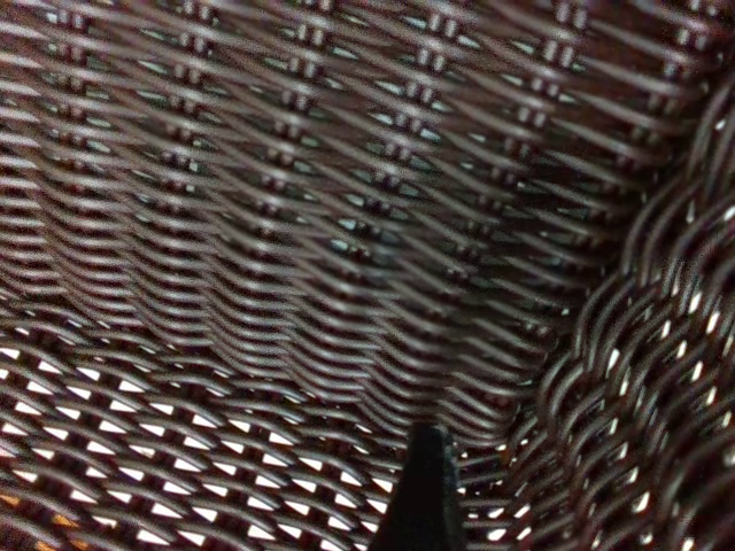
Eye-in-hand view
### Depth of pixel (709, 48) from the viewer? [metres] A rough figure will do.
0.14 metres

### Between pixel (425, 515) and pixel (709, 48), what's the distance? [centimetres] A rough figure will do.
11 centimetres

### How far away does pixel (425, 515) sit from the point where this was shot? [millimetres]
94 millimetres

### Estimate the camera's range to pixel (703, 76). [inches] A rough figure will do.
6 inches

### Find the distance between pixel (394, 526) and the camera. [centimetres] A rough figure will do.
9 centimetres

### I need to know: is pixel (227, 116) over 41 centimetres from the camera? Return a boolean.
false

